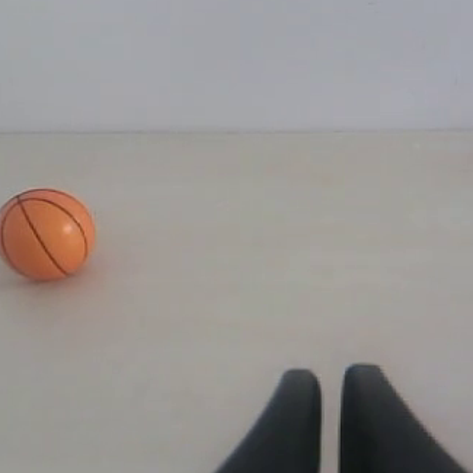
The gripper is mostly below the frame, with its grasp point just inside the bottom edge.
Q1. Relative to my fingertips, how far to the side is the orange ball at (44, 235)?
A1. left by 184 mm

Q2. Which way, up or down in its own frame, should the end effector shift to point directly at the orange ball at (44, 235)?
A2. down

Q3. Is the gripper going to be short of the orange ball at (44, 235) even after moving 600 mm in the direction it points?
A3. no

